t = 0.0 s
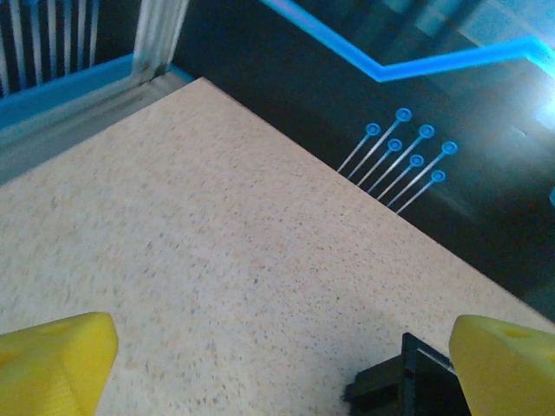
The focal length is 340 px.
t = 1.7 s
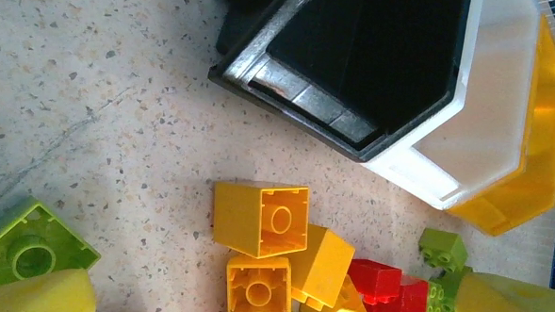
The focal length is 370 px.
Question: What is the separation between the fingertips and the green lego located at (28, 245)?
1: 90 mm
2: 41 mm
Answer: 1

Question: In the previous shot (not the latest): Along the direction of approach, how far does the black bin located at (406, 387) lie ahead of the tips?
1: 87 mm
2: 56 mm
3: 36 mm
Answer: 1

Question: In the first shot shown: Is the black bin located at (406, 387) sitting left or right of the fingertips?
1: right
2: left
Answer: 1

